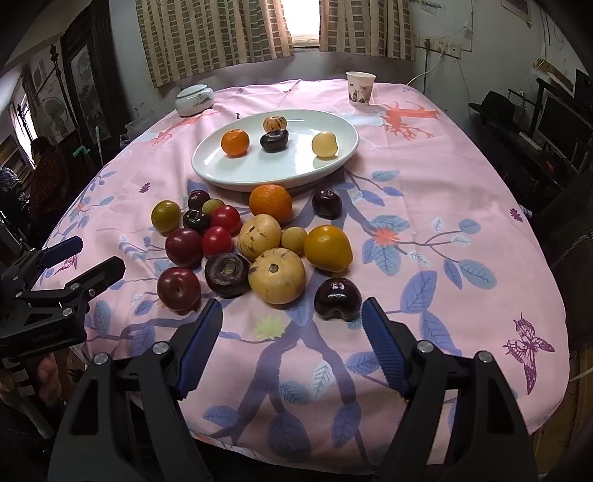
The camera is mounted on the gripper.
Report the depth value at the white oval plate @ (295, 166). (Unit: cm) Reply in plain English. The white oval plate @ (295, 166) appears at a camera distance of 30.6 centimeters.
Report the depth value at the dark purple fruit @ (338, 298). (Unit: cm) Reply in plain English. The dark purple fruit @ (338, 298) appears at a camera distance of 15.9 centimeters.
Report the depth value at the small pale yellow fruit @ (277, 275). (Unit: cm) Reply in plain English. The small pale yellow fruit @ (277, 275) appears at a camera distance of 17.0 centimeters.
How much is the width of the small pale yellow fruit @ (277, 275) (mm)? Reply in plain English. To fit around the small pale yellow fruit @ (277, 275), the fingers should spread 44 millimeters.
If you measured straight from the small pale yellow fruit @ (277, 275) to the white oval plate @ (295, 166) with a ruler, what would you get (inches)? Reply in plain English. A straight line from the small pale yellow fruit @ (277, 275) to the white oval plate @ (295, 166) would be 7.4 inches long.
